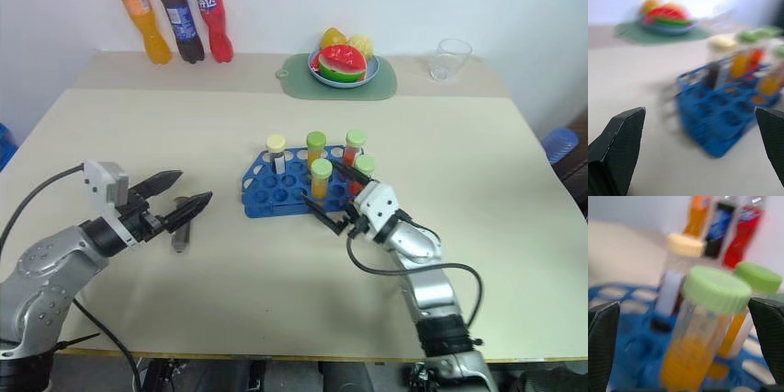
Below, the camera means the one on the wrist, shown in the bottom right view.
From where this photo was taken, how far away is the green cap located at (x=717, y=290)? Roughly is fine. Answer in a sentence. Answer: Seen from the camera, the green cap located at (x=717, y=290) lies at a depth of 9 cm.
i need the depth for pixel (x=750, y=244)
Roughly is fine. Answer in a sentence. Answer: Pixel (x=750, y=244) lies at roughly 62 cm from the camera.
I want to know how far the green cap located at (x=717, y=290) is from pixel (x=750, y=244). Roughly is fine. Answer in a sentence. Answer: The direct distance between the green cap located at (x=717, y=290) and pixel (x=750, y=244) works out to 57 cm.
